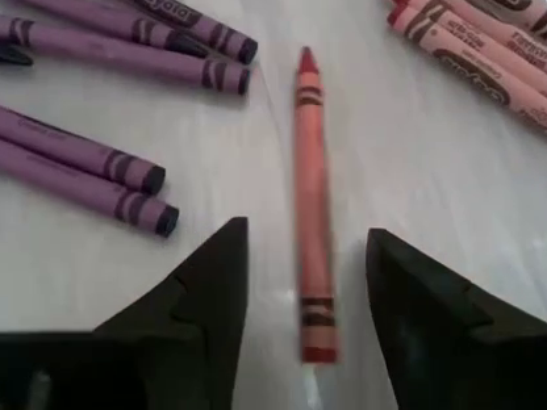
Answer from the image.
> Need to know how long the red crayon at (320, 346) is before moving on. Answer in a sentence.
Based on the photo, the length of the red crayon at (320, 346) is estimated at 9.2 centimetres.
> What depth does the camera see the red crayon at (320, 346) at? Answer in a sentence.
By my estimate, the red crayon at (320, 346) is 10.1 centimetres from the camera.
